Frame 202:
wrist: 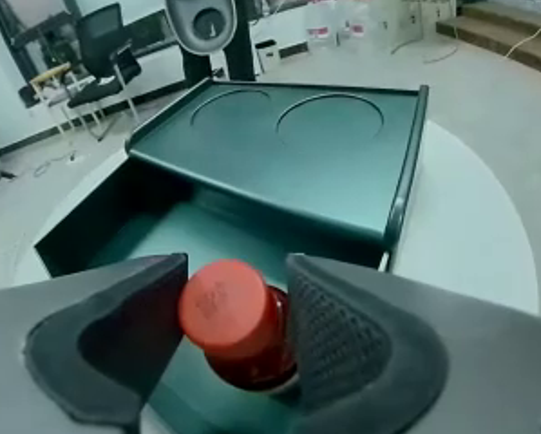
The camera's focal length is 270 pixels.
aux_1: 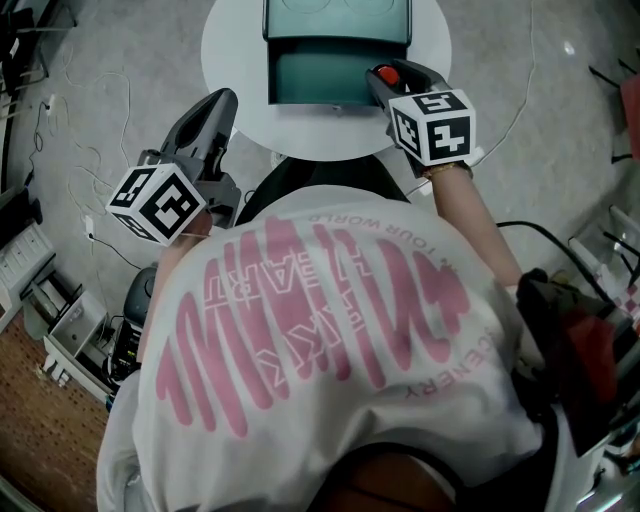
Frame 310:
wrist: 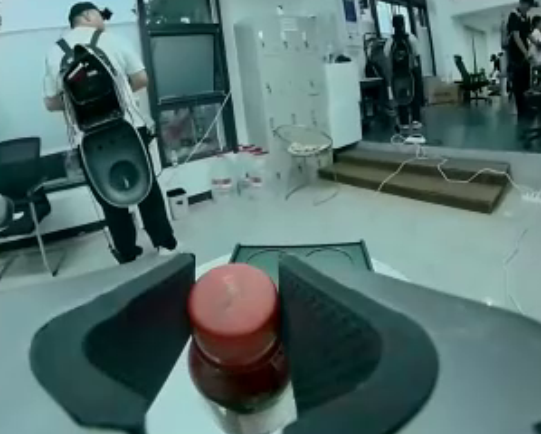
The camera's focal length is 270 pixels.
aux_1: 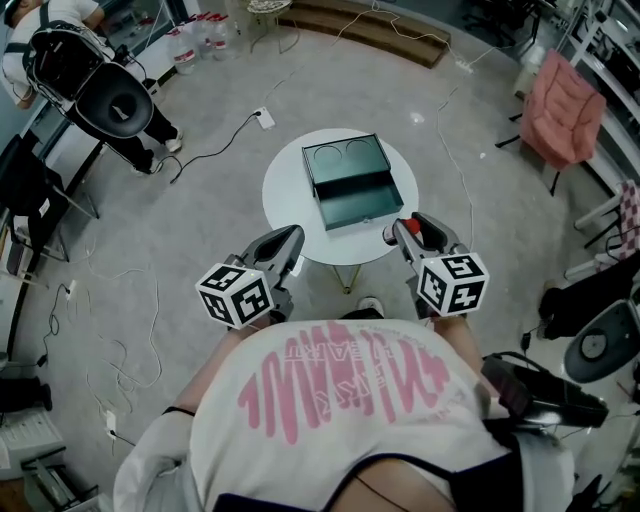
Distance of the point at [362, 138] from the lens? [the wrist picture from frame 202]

Close to 0.2 meters.

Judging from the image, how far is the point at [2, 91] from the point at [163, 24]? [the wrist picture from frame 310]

approx 1.8 meters

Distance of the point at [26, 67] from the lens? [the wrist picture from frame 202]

Maybe 2.0 meters.

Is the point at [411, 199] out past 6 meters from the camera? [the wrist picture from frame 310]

No.

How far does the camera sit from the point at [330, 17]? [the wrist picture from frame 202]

Around 1.9 meters.

